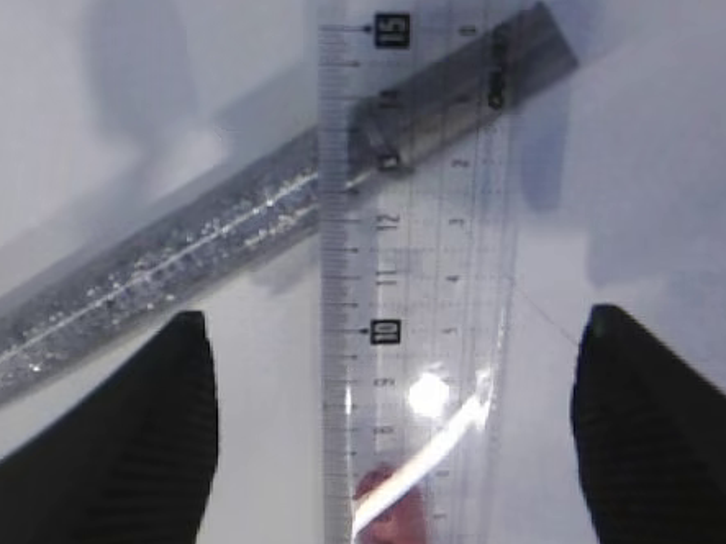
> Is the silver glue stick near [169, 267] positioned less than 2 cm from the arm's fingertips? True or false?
false
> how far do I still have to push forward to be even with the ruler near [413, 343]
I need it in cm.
2.2
